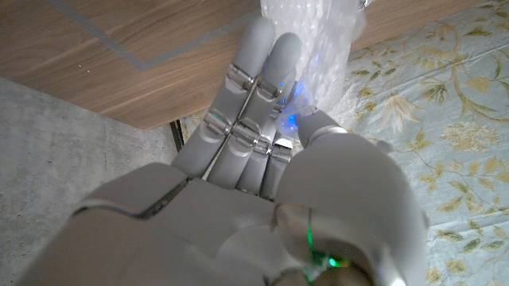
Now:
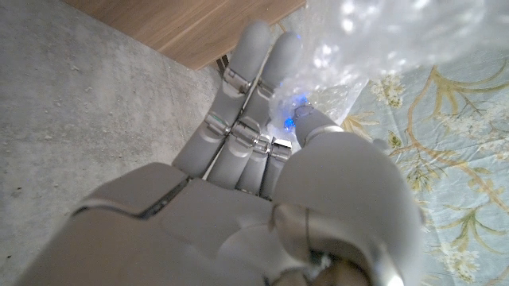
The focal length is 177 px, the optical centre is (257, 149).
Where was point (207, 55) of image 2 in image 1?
[159, 119]
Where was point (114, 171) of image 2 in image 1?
out of view
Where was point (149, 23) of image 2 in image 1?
[89, 91]
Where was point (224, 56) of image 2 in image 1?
[178, 120]
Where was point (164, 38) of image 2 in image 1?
[107, 103]
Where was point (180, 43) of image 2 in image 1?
[126, 108]
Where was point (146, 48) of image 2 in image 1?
[84, 111]
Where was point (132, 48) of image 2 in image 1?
[63, 112]
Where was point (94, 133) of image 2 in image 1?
out of view
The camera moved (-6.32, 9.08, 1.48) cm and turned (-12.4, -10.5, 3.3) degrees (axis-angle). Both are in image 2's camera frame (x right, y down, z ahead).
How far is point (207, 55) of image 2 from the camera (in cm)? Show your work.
Same point in image 1: (159, 119)
Lens distortion: small, but non-square pixels can throw off triangulation
Depth by eye ~ 63.6 cm
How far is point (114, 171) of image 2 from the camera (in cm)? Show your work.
Same point in image 1: out of view, so can't triangulate
Depth by eye ~ 35.7 cm
